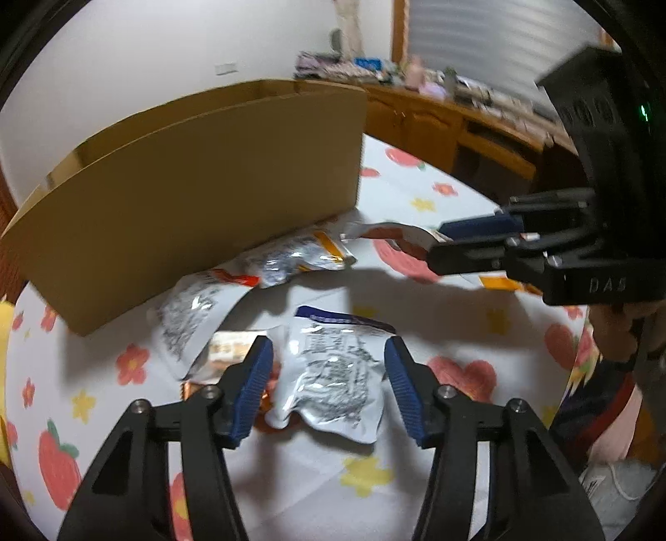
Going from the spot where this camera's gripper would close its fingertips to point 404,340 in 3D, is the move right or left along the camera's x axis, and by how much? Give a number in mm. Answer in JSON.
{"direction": "right", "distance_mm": 50}

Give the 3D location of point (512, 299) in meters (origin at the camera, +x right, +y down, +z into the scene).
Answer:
(0.162, 0.020, 0.186)

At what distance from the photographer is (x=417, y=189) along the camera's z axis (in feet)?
0.98

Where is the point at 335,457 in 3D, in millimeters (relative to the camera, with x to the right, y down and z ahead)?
(2, 98, 114)

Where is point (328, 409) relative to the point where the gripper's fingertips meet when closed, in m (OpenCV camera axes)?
(-0.001, 0.032, -0.014)

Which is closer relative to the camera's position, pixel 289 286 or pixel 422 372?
pixel 422 372

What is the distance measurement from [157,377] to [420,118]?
1.50 metres

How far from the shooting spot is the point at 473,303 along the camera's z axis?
0.605ft

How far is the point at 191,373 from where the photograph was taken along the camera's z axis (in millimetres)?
140

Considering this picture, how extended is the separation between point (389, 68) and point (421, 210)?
5.943 ft

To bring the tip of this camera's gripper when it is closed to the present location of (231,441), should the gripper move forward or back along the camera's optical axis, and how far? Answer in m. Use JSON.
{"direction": "back", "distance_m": 0.069}

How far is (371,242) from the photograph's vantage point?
22.8 centimetres

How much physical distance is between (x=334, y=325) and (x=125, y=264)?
6.23 inches

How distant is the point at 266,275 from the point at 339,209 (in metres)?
0.11

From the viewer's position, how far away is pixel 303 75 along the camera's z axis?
1.63m

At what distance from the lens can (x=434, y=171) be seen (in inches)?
13.49

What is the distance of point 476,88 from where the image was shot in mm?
1059

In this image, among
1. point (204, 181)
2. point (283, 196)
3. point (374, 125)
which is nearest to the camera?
point (204, 181)

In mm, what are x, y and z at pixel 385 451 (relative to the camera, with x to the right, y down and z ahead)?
(30, 97, 116)

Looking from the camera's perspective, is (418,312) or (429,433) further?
(418,312)

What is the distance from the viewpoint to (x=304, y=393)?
11.9cm

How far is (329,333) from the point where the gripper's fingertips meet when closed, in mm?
17

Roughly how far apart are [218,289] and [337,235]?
0.12m

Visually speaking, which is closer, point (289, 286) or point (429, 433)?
point (429, 433)

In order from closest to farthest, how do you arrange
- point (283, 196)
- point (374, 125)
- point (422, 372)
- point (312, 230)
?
point (422, 372)
point (283, 196)
point (312, 230)
point (374, 125)

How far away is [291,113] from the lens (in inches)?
5.83
